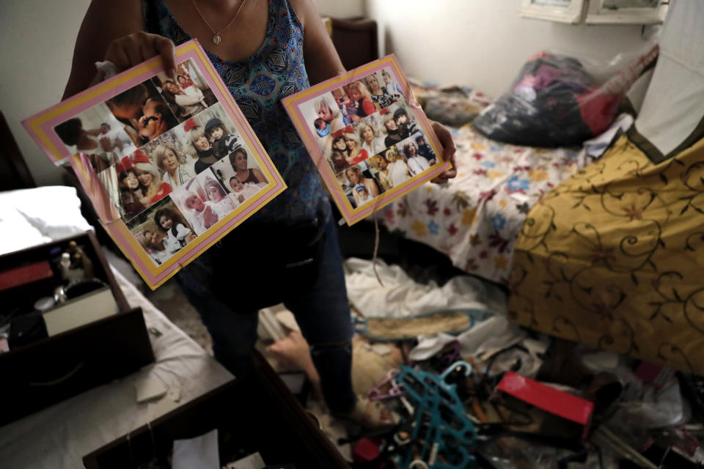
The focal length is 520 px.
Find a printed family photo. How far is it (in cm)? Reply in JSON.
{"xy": [367, 136], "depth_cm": 88.4}
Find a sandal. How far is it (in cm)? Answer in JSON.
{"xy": [369, 415], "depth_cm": 152.0}
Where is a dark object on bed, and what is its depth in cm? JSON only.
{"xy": [541, 105], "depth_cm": 201.2}
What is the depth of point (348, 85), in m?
0.853
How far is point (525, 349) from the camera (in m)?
1.723
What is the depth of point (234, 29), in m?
0.815
